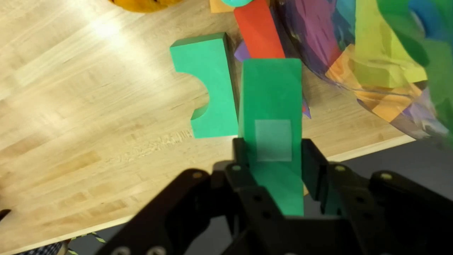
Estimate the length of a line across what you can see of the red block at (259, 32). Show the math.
Real span ≈ 3.8 cm
Opposite edges: (242, 38), (275, 27)
Span in pixels = √((275 − 242)² + (38 − 27)²) = 35 px
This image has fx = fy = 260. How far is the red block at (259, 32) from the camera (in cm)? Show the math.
Distance = focal length × real span ÷ span in pixels = 260 × 3.8 ÷ 35 = 28.2 cm
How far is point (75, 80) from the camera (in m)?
0.43
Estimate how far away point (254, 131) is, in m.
0.16
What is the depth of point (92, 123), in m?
0.48
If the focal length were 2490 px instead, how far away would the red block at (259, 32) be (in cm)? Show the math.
Distance = focal length × real span ÷ span in pixels = 2490 × 3.8 ÷ 35 = 270.3 cm
